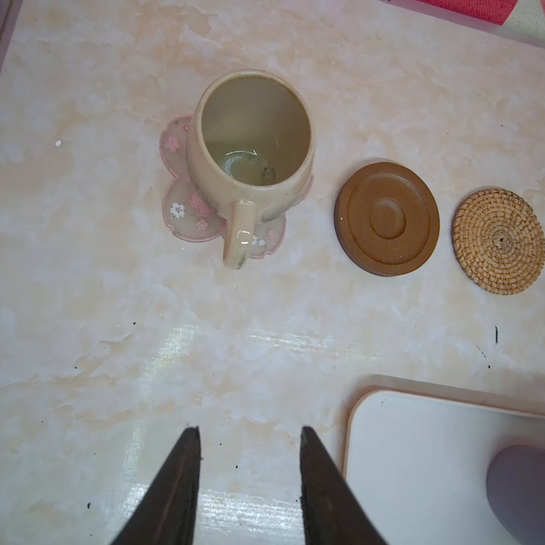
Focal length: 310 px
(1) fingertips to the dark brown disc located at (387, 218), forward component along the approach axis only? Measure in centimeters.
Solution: Around 23.7 centimeters to go.
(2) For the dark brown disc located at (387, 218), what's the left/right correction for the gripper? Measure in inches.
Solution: That's 5.8 inches to the right.
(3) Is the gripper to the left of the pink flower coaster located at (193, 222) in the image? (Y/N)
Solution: N
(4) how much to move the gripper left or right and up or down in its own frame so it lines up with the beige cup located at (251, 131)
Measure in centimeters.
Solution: It's 0.6 centimeters to the right and 6.7 centimeters up in the gripper's frame.
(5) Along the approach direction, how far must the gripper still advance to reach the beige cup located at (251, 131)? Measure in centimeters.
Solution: 23.2 centimeters more.
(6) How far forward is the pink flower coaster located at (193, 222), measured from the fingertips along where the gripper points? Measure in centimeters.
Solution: 21.9 centimeters.
